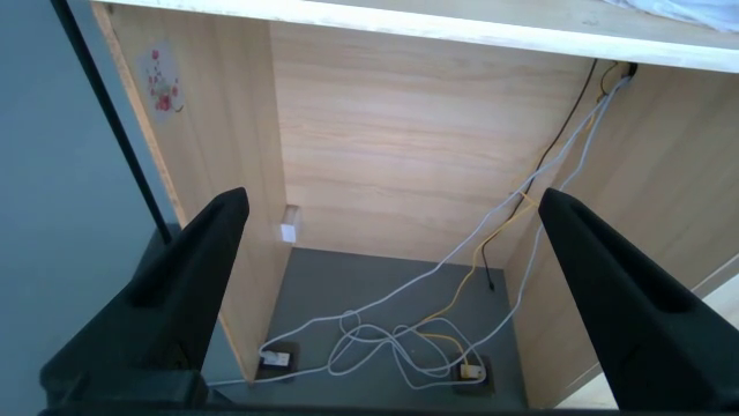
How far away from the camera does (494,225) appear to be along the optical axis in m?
1.144

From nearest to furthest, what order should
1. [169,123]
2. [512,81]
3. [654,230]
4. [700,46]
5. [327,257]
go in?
[700,46], [169,123], [654,230], [512,81], [327,257]

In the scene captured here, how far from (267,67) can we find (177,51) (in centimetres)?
36.3

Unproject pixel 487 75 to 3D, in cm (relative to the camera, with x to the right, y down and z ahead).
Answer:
(25.5, -30.6, 83.0)

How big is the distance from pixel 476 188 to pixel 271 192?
1.776 feet

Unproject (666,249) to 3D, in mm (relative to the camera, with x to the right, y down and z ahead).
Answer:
(490, 50, 637)

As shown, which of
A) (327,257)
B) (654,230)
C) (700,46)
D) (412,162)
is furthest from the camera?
(327,257)

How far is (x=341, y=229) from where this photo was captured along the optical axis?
47.31 inches

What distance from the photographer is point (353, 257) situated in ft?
4.152

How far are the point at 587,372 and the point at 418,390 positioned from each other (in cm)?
41.6

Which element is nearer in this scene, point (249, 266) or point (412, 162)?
point (249, 266)

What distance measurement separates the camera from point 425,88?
33.82 inches

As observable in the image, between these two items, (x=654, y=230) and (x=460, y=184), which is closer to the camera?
(x=654, y=230)

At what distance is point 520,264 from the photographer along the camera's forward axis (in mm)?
1151

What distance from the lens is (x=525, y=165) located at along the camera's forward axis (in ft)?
3.252

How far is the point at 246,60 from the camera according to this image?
681 millimetres

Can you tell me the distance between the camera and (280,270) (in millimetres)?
1137

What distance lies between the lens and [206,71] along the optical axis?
0.530 metres

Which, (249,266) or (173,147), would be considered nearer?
(173,147)

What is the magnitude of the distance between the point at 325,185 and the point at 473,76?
0.477 m

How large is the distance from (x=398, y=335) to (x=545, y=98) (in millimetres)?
725

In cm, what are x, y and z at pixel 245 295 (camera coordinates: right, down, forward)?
(-26.8, 16.7, 83.6)

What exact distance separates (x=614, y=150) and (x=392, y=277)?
2.294 ft
